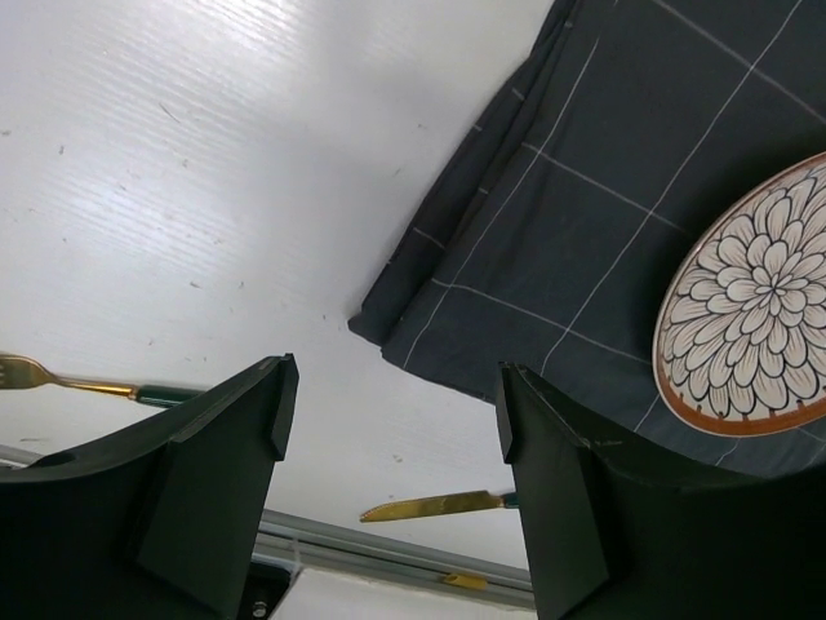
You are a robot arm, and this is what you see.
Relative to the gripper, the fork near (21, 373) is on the left.
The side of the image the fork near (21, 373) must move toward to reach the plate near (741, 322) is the right.
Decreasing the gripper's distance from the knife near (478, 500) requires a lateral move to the right.
